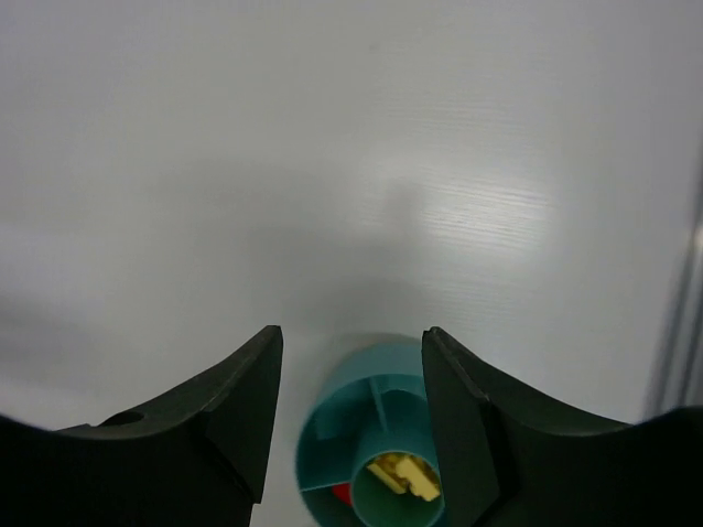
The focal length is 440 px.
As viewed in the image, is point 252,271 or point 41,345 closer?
point 252,271

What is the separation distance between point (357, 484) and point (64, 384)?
320 mm

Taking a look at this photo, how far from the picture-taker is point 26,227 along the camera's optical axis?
409 millimetres

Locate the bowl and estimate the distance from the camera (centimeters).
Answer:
[331, 439], 37.0 centimeters

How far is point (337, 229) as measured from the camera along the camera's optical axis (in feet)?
1.240

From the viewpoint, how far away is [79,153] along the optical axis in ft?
1.292

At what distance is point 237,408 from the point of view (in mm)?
90

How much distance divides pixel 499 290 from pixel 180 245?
28.7cm

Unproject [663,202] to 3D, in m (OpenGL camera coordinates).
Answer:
(0.255, 0.050, -0.347)

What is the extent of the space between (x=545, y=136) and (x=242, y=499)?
13.80 inches

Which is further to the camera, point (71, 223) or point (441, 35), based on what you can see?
point (71, 223)

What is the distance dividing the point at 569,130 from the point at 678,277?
0.154 metres

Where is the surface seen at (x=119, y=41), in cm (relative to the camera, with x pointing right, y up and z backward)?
(-20.1, 19.2, -37.7)

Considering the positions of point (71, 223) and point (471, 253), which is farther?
point (71, 223)

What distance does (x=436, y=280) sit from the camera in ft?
1.229

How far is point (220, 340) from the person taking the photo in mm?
403

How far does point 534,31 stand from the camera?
341mm

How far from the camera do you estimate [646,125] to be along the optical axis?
341 mm
